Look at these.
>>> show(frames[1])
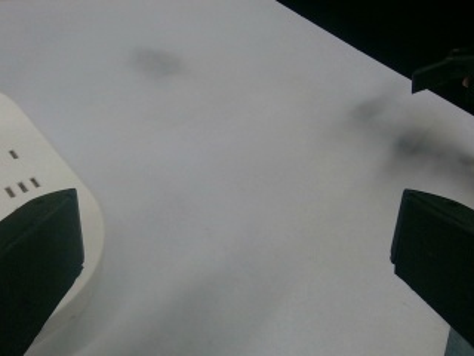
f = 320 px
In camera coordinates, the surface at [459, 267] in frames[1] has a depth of 74 millimeters.
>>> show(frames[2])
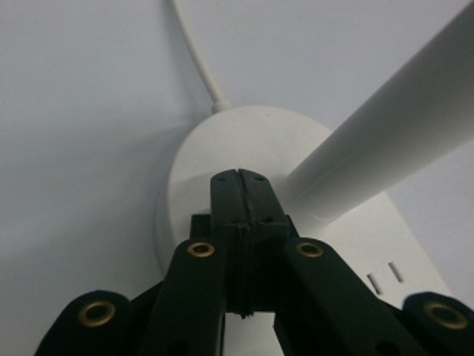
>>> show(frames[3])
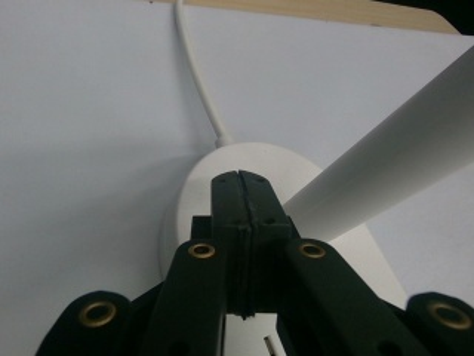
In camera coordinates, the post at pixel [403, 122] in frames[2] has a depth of 76 millimeters.
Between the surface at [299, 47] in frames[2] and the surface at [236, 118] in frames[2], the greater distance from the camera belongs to the surface at [299, 47] in frames[2].
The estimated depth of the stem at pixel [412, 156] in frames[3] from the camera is 87 millimeters.
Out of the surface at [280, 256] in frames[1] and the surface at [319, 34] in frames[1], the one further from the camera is the surface at [319, 34] in frames[1].
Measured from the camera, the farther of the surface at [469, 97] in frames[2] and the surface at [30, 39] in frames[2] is the surface at [30, 39] in frames[2].
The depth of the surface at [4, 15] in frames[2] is 155 millimeters.
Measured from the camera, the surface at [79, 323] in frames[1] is 158 millimeters away.
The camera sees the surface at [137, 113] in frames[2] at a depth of 158 millimeters.
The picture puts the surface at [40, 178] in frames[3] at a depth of 141 millimeters.
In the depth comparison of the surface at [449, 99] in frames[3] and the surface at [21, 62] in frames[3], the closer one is the surface at [449, 99] in frames[3].
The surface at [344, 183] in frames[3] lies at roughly 104 millimeters from the camera.
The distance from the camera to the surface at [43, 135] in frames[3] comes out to 152 millimeters.
